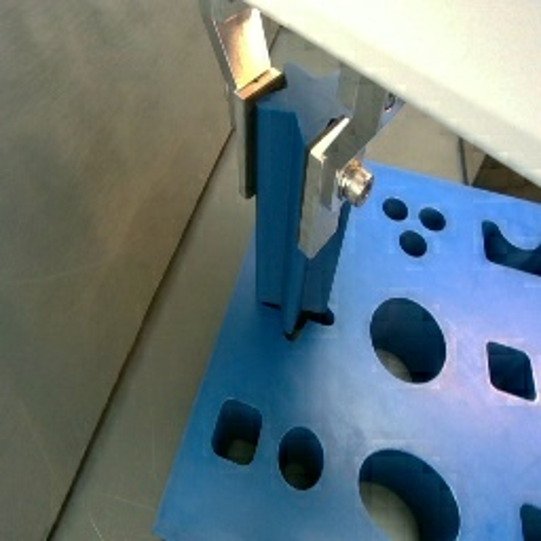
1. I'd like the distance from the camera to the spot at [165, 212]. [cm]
28.3
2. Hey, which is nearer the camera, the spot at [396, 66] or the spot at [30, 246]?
spot at [396, 66]
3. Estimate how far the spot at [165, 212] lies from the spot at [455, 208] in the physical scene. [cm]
23.0
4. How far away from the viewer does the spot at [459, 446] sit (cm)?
16.5
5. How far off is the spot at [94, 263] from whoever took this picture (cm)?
23.0
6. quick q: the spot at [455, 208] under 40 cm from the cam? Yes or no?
yes
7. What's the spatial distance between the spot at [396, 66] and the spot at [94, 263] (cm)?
21.9
